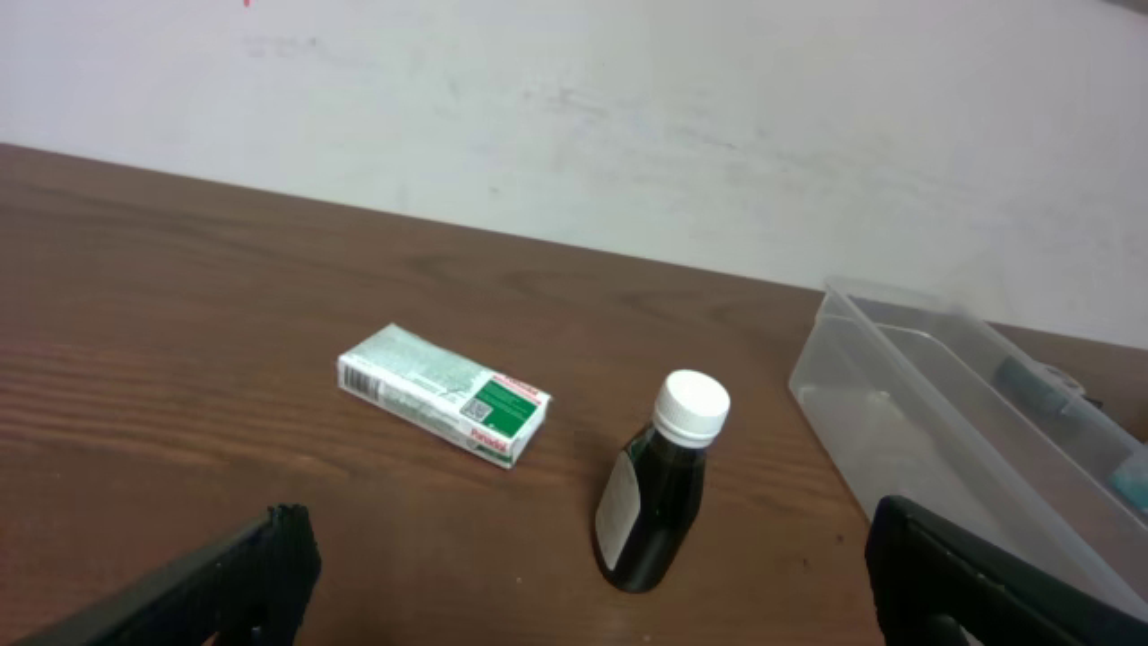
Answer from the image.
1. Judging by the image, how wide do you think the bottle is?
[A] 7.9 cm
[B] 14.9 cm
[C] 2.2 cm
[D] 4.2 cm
[D] 4.2 cm
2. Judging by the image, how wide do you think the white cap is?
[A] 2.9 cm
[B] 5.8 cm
[A] 2.9 cm
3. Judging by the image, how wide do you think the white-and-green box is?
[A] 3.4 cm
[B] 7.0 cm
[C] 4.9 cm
[C] 4.9 cm
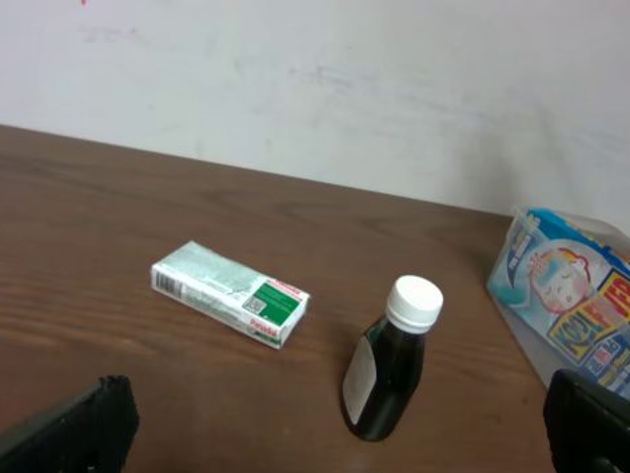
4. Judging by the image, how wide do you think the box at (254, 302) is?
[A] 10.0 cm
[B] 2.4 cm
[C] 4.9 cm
[C] 4.9 cm
